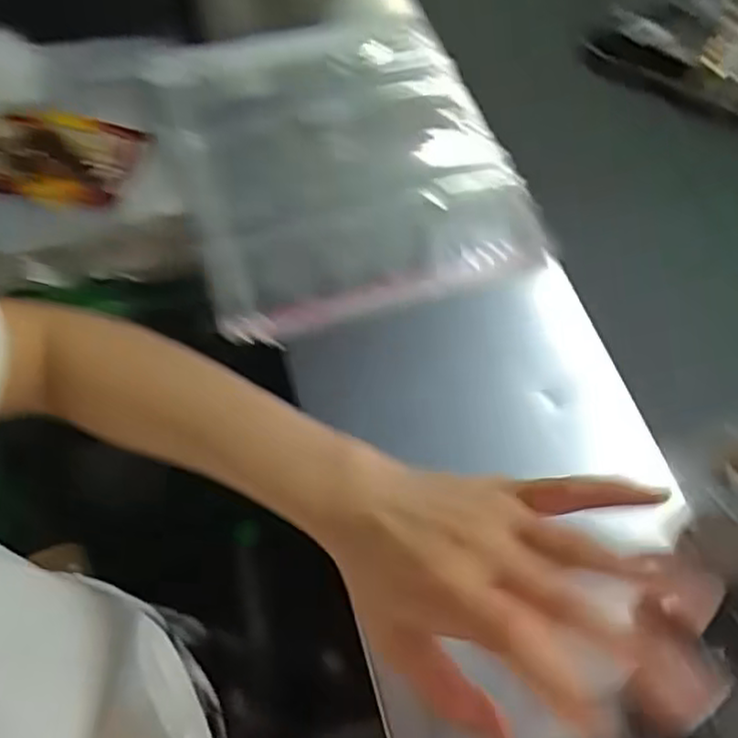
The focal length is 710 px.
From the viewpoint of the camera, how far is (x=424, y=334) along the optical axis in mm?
560

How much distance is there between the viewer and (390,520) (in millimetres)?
284

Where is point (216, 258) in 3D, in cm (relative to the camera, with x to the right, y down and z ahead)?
(-12.9, -9.4, 60.5)

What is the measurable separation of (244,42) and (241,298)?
36.8cm

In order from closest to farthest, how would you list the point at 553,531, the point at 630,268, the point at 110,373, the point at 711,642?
1. the point at 711,642
2. the point at 553,531
3. the point at 110,373
4. the point at 630,268

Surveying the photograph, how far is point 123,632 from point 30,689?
106 millimetres

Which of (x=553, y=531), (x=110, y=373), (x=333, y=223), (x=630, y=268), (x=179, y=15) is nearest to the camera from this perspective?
(x=553, y=531)

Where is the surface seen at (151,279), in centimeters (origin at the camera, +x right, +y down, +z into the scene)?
(-20.7, -8.6, 68.1)

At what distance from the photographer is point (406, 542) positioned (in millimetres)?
270

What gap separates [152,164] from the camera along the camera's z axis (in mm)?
681

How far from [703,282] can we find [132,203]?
0.76 m

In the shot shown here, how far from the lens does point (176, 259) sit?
64.7 cm

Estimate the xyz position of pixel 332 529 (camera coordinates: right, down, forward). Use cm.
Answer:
(-1.5, 6.9, 30.1)

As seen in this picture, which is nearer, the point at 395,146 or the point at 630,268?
the point at 395,146

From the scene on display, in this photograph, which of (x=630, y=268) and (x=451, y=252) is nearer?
(x=451, y=252)

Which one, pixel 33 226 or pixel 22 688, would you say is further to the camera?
pixel 33 226

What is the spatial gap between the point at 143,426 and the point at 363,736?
0.33 meters

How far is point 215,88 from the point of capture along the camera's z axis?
2.414ft

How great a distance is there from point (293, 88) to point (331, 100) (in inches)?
2.12

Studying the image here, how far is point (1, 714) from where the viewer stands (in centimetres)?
29.7

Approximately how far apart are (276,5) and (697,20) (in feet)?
1.81

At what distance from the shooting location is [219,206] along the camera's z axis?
0.65 m

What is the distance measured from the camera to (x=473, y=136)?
2.252 feet
